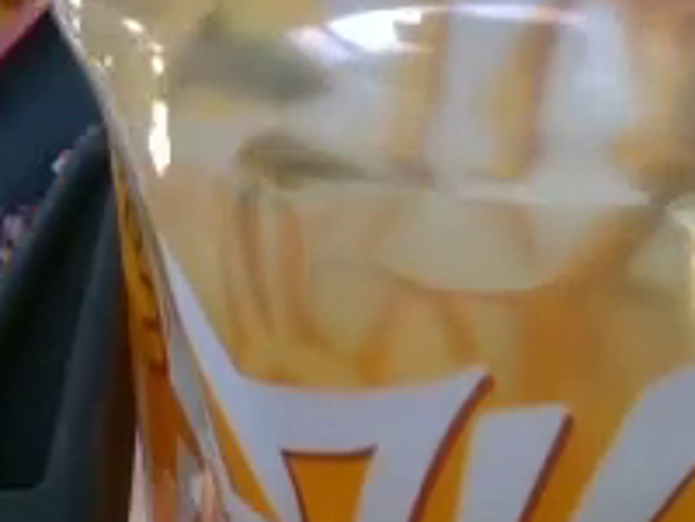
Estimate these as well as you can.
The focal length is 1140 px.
Does the spot at pixel <8, 46> or the spot at pixel <502, 429> sit farther from the camera?
=> spot at pixel <8, 46>
What's the camera's distance to the spot at pixel <300, 492> in cm? Number only.
=> 8.4
Compute the depth of the spot at pixel <533, 227> in camera coordinates. Answer in cm. Number only.
=> 7.4
